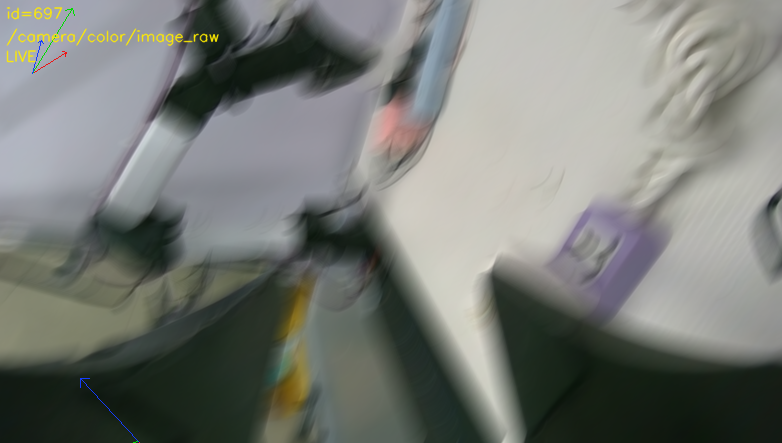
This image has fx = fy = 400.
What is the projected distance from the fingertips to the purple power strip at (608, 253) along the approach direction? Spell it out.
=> seven centimetres
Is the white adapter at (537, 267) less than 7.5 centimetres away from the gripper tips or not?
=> no
